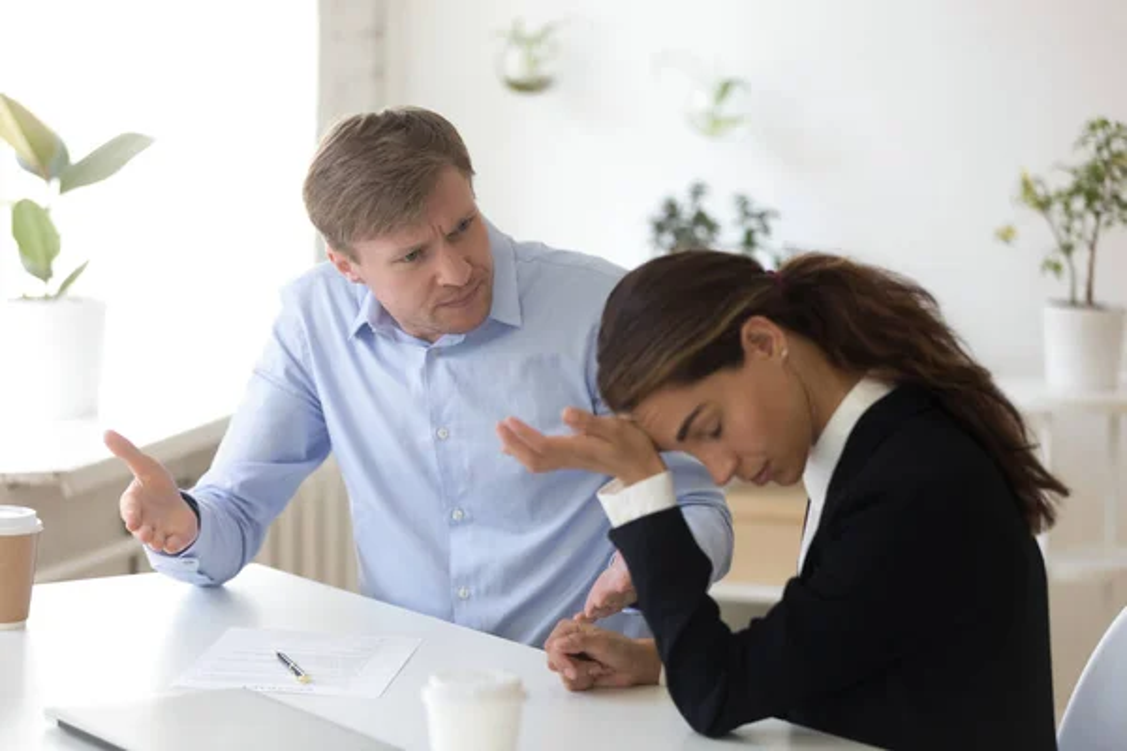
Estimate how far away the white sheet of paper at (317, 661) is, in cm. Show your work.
Edge pixels: (197, 658), (403, 667)
Physical size across the line of sight: about 18.7 cm
Apparent size = sqrt((403 - 197)^2 + (667 - 658)^2) = 206 px
Focal length: about 2590 px
Distance from the camera = focal length * physical size / apparent size = 2590 * 18.7 / 206 = 235.1 cm
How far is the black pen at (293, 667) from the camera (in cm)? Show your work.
Edge pixels: (276, 651), (309, 683)
Physical size across the line of sight: about 4.1 cm
Apparent size = sqrt((309 - 276)^2 + (683 - 651)^2) = 46 px
Distance from the camera = focal length * physical size / apparent size = 2590 * 4.1 / 46 = 230.8 cm
